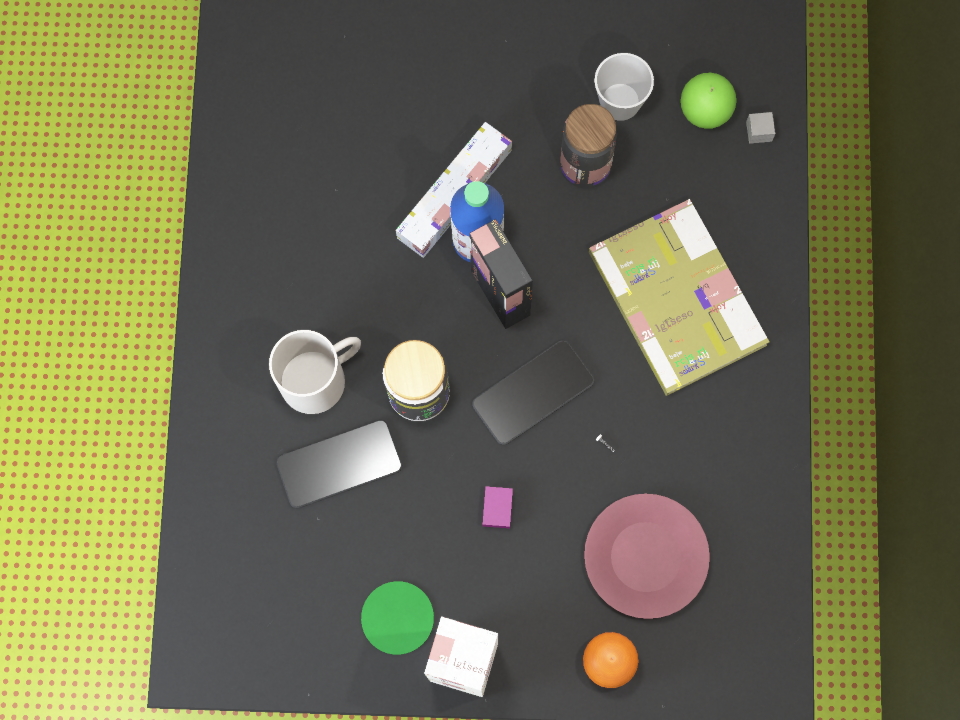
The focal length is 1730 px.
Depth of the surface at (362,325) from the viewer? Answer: 2.34 metres
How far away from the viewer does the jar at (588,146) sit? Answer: 2.24 metres
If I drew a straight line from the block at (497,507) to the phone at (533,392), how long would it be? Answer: 0.16 metres
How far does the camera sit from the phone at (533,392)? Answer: 2.30 metres
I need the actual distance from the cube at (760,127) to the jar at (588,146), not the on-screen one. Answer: 0.28 metres
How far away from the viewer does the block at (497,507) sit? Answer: 2.26 metres
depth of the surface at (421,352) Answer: 2.19 metres
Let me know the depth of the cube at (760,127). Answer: 2.36 metres
